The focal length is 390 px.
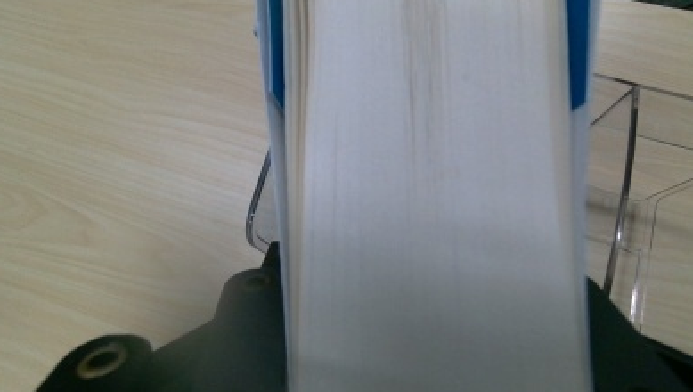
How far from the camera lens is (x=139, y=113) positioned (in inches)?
14.02

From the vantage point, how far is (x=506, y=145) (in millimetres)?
65

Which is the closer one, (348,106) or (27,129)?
(348,106)

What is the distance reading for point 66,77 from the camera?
0.374 metres

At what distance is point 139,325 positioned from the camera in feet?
0.981

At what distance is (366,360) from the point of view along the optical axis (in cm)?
6.1

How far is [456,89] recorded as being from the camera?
0.216 ft

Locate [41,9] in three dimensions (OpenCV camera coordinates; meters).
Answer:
(-0.314, -0.192, 0.402)

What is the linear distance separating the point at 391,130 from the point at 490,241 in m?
0.025

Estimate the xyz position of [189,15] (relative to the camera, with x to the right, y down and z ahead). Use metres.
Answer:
(-0.156, -0.180, 0.386)

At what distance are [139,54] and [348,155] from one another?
1.285 ft

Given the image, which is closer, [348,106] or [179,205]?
[348,106]

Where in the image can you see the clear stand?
[636,187]

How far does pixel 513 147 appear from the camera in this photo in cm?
6.4

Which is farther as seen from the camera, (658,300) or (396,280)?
(658,300)

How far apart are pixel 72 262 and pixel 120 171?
0.083 metres

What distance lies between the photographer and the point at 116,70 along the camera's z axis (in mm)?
372

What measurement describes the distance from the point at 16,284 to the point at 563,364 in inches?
15.78
